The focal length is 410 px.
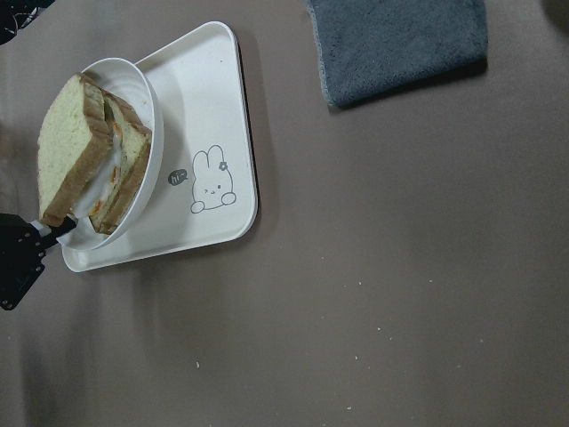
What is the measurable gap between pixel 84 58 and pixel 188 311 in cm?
37.1

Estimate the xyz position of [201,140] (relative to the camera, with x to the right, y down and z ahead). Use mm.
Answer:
(-87, -73, 423)

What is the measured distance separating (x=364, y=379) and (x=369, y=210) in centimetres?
13.2

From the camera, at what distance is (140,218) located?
0.467m

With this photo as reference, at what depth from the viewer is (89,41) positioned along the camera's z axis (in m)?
0.542

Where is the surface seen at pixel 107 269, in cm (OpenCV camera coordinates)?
(-21.6, 7.0, 49.7)

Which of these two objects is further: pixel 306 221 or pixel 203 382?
pixel 203 382

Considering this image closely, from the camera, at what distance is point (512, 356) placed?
268 millimetres

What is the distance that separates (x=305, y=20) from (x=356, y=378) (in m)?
0.308

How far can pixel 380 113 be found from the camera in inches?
12.79

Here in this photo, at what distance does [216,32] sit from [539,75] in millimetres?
294

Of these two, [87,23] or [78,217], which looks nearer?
[78,217]

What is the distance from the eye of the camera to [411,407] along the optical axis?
30.0 centimetres

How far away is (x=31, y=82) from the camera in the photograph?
61.8 cm

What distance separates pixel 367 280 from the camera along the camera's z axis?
0.322 metres

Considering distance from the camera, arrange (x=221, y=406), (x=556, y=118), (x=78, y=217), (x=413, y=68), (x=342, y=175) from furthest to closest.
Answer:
(x=78, y=217), (x=221, y=406), (x=342, y=175), (x=413, y=68), (x=556, y=118)

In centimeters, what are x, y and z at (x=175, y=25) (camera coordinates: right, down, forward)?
(-12.2, -20.7, 45.5)

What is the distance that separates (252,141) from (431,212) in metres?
0.180

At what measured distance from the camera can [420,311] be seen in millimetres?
300

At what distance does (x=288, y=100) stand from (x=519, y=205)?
206 millimetres

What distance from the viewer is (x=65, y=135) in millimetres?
400

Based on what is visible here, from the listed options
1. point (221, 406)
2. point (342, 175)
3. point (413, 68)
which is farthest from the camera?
point (221, 406)

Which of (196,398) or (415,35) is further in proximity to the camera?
(196,398)
